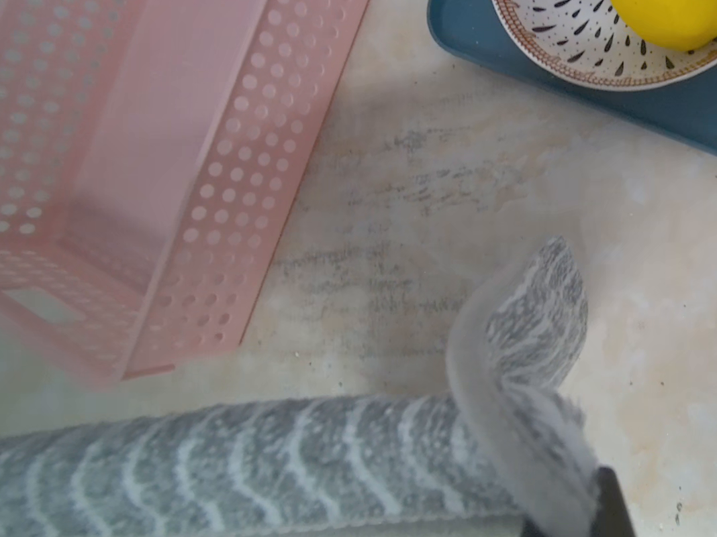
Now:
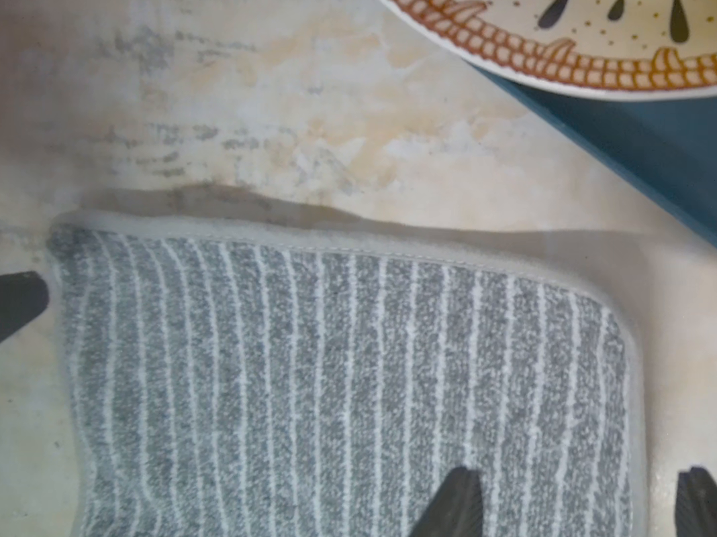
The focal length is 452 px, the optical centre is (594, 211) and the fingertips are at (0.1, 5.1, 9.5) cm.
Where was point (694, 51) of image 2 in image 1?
[678, 67]
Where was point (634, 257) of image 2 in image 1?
[669, 175]
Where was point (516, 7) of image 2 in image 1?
[604, 72]
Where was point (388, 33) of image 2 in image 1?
[537, 106]
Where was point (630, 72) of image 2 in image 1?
[655, 78]
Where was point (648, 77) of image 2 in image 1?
[662, 78]
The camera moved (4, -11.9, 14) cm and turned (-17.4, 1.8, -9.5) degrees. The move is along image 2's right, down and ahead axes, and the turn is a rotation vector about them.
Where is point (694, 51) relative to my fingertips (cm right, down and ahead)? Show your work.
Same point in image 1: (678, 67)
Lens distortion: small, but non-square pixels can throw off triangulation
Estimated depth: about 11.0 cm
Right of the camera: about 2.4 cm
Down from the camera: about -3.6 cm
From the fingertips = (right, down, depth) - fingertips = (2.4, -3.6, 11.0) - (0.1, 5.1, 9.5) = (2.3, -8.7, 1.5) cm
Is that point where the fingertips would close? no
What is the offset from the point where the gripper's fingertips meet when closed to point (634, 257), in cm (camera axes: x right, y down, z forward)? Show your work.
Same point in image 1: (669, 175)
Lens distortion: small
Without the rotation = (669, 175) rotated by (17.4, -1.8, 9.5) degrees = (676, 43)
Parallax in y = 43 - 257 = -214 px
Pixels from centre = 43 - 211 = -168 px
Depth = (focal length * move down - pixels from centre * move ahead) / parallax = (452 * (-11.9) - (-168) * 14) / (-214) = (-5378.8 - (-2352)) / (-214) = -3026.8 / (-214) = 14.1 cm
Right of the camera = (x - centre x) * depth / focal length = (634 - 594) * 14.1 / 452 = 1.2 cm
Down from the camera = (y - centre y) * depth / focal length = (257 - 211) * 14.1 / 452 = 1.4 cm
From the fingertips = (right, down, depth) - fingertips = (1.2, 1.4, 14.1) - (0.1, 5.1, 9.5) = (1.1, -3.7, 4.6) cm
Is that point where the fingertips would close? no
